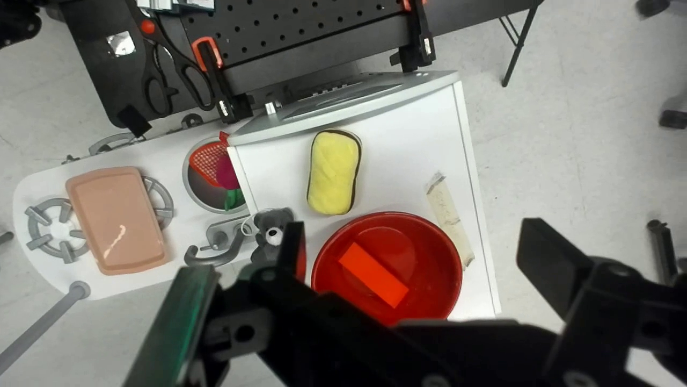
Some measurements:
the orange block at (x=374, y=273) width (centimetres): 3
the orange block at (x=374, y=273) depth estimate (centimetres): 45
